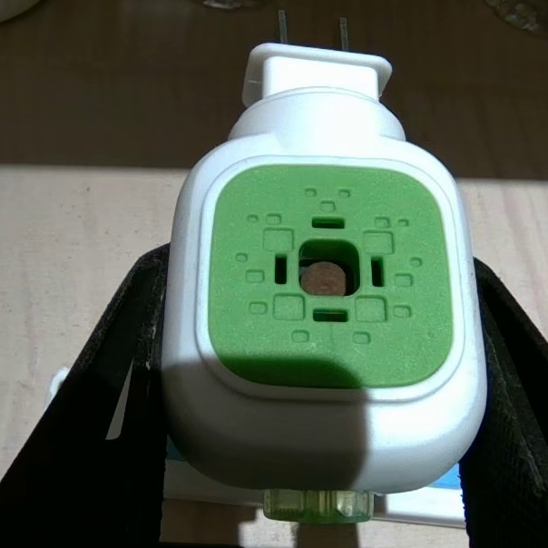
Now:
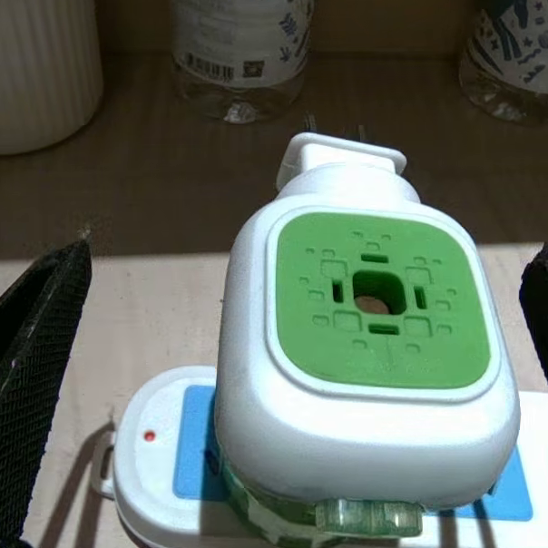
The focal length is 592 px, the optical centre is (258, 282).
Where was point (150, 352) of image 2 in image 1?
[109, 279]
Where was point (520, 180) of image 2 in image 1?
[520, 104]
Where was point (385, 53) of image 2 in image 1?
out of view
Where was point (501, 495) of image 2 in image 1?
hidden
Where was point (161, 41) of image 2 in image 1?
out of view
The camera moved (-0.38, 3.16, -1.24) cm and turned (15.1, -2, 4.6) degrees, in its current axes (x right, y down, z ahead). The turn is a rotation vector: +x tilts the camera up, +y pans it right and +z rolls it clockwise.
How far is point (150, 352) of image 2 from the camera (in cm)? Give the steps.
Same point in image 1: (109, 279)
Lens distortion: small
Corrected for the turn = (109, 279) rotated by (-15.1, 2, -4.6) degrees = (132, 449)
Shift in y = 449 - 352 = 97 px
Pixels from centre = 449 - 282 = 167 px
Depth = (focal length * move down - pixels from centre * move ahead) / shift = (592 * 3.16 - 167 * (-1.24)) / 97 = (1870.72 - (-207.08)) / 97 = 2077.8 / 97 = 21.4 cm
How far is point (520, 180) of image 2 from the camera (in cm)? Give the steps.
Same point in image 1: (520, 104)
Lens distortion: small
Corrected for the turn = (520, 104) rotated by (-15.1, 2, -4.6) degrees = (524, 243)
Shift in y = 243 - 180 = 63 px
Pixels from centre = 243 - 282 = -39 px
Depth = (focal length * move down - pixels from centre * move ahead) / shift = (592 * 3.16 - (-39) * (-1.24)) / 63 = (1870.72 - 48.36) / 63 = 1822.36 / 63 = 28.9 cm
